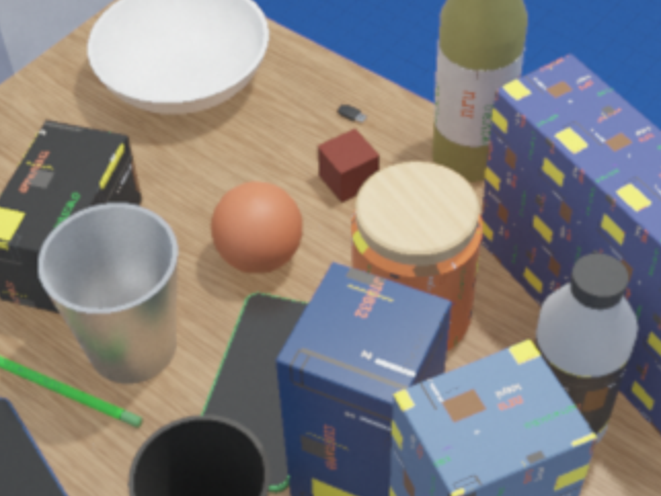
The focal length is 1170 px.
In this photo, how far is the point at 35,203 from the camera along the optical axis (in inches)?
31.88

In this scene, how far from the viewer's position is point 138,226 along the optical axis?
0.78 metres

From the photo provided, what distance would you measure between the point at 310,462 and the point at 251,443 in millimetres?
37

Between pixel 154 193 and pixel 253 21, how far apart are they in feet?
0.59

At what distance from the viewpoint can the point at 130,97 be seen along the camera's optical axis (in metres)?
0.92

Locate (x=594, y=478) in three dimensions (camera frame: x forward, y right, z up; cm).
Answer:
(75.2, 16.6, -14.6)

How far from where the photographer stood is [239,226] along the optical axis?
31.99 inches

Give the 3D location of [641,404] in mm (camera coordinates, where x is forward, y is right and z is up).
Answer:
(773, 201, -102)

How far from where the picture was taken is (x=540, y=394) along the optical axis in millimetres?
552

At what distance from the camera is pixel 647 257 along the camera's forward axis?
0.69 meters

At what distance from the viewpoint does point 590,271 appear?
66.5 centimetres

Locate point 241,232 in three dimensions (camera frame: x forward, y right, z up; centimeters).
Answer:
(81.2, -6.2, 1.1)

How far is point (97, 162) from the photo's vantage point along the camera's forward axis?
32.79 inches

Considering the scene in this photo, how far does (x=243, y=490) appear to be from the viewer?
0.72 meters

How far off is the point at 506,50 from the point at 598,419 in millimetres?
257
